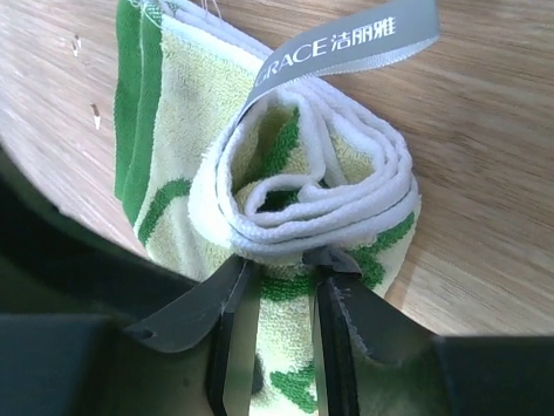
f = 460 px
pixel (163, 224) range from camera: 8.3 inches
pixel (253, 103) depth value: 5.1 inches
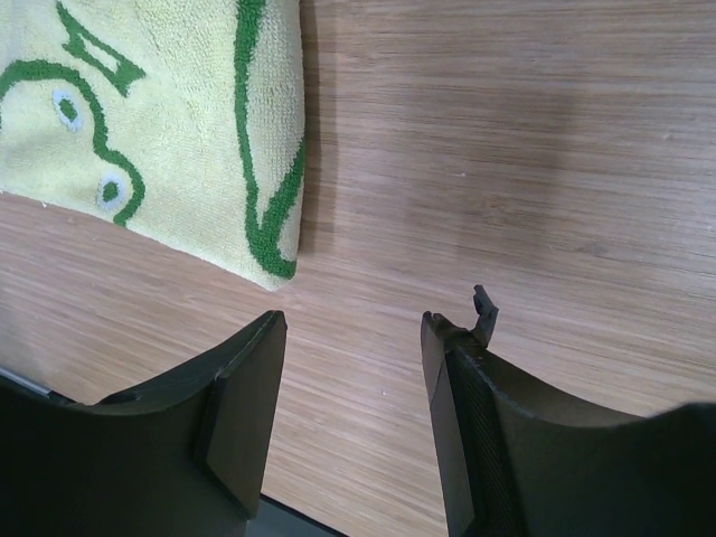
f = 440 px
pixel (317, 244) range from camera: 7.9 inches
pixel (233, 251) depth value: 7.3 inches
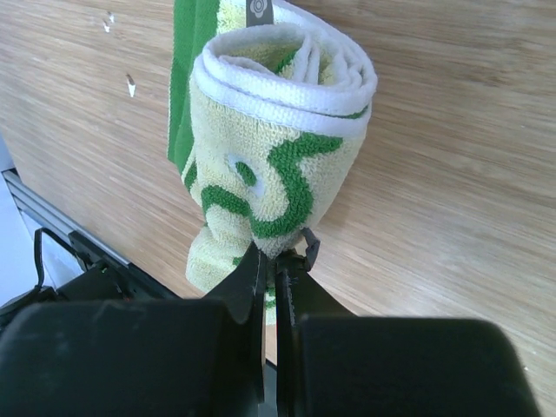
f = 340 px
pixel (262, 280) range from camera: 3.9 inches
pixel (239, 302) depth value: 3.2 inches
